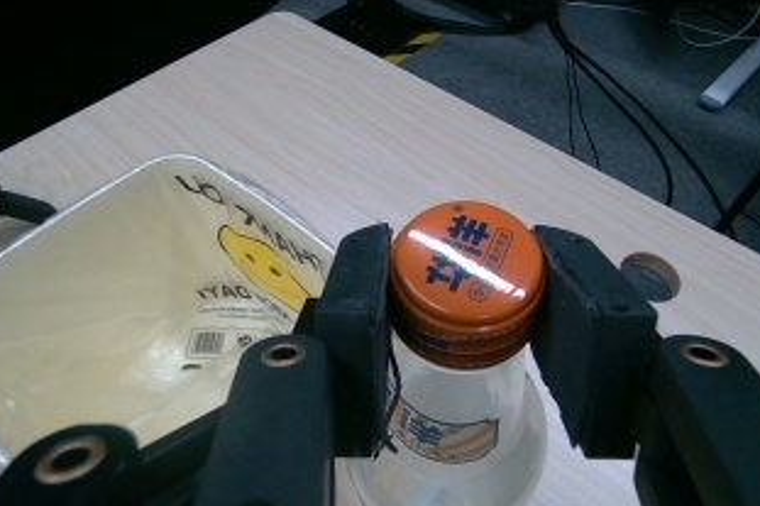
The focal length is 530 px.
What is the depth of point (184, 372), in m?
0.373
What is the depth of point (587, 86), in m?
1.583
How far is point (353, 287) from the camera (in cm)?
7.9
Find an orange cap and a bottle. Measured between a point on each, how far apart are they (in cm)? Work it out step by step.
Orange cap: at (467, 260), depth ≈ 8.9 cm
Bottle: at (455, 475), depth ≈ 10.9 cm
Offset across the image ≈ 4.5 cm
Depth offset = 10.9 - 8.9 = 2.0 cm
Total distance = sqrt(offset across the image^2 + depth offset^2) = sqrt(4.5^2 + 2.0^2) = 4.9 cm
